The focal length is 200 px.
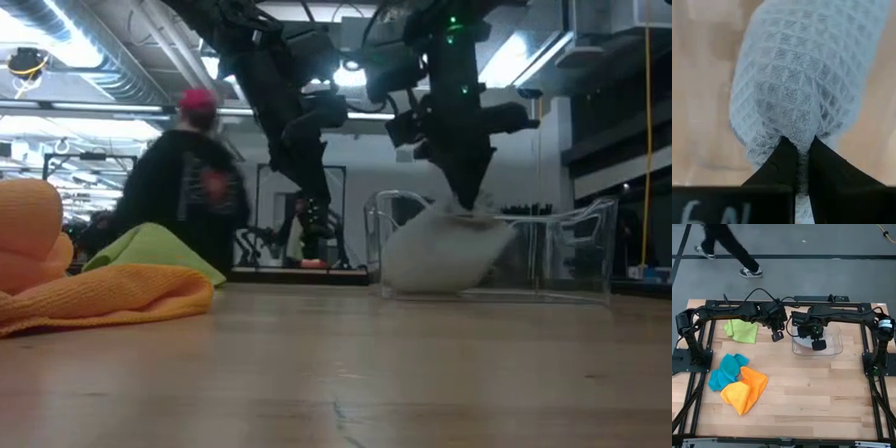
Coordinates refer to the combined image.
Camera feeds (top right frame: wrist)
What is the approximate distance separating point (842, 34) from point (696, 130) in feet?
0.578

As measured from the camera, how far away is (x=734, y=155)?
23.9cm

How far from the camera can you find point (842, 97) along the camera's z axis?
11.4 cm

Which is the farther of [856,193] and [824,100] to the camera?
[824,100]

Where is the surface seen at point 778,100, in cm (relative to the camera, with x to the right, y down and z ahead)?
(-0.3, -0.6, 10.3)

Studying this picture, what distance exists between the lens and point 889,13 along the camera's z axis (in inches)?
7.24

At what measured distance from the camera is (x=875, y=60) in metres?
0.203

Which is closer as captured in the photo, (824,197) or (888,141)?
(824,197)

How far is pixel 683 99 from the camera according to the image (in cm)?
19.8

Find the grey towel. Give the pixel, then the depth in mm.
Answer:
(807, 68), 103 mm

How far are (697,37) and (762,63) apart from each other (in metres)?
0.099

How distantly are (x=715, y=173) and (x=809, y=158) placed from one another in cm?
19.9

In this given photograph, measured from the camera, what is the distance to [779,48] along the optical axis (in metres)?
0.106

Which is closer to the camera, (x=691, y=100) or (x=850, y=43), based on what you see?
(x=850, y=43)

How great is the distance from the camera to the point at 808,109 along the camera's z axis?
99 millimetres

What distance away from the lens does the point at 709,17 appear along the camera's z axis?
0.547 feet

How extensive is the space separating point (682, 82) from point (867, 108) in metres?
0.195

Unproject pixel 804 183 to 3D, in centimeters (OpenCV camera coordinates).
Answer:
(0.8, 2.9, 8.3)
